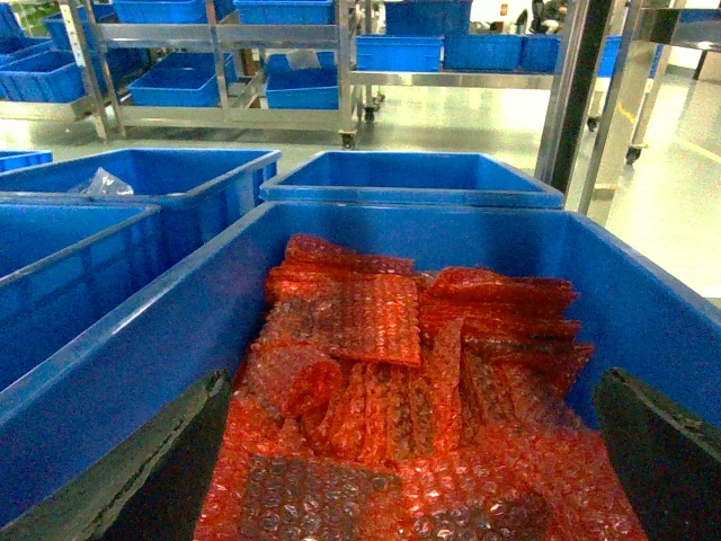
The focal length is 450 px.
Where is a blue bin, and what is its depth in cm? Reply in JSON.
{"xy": [546, 241], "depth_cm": 50.4}
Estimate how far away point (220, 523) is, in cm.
20.0
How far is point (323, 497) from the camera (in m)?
0.23
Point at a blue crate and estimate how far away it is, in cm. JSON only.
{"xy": [352, 177], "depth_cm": 93.9}
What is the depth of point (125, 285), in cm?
44.3
